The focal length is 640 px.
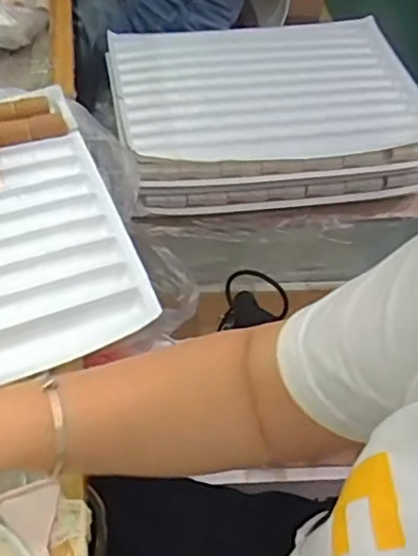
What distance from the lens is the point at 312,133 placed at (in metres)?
0.909

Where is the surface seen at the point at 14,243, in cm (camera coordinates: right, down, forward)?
(-16.8, -3.0, 54.5)

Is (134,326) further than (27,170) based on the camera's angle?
No

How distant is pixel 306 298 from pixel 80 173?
0.543 meters

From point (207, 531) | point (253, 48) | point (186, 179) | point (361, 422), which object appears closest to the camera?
point (361, 422)

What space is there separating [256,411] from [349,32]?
862 mm

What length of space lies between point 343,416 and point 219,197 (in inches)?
23.40

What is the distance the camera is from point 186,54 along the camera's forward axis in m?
1.019

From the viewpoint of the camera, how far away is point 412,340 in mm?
280

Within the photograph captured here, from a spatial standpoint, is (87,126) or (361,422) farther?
(87,126)

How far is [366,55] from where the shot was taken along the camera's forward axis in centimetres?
105.2

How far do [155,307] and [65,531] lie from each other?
172mm

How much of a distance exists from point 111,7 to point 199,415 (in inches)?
33.29

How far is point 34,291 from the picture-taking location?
0.515 m

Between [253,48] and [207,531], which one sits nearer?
[207,531]

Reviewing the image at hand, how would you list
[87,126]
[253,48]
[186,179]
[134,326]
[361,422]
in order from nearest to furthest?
[361,422] < [134,326] < [87,126] < [186,179] < [253,48]

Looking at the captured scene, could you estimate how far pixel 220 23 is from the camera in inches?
45.30

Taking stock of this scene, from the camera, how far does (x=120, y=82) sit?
960 mm

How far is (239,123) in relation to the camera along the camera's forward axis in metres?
0.922

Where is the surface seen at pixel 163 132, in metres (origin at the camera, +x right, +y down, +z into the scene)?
(-0.064, -0.205, 0.894)

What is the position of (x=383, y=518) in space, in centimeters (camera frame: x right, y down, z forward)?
(7.1, 9.8, 27.2)

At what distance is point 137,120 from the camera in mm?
899

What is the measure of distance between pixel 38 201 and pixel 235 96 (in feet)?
1.546
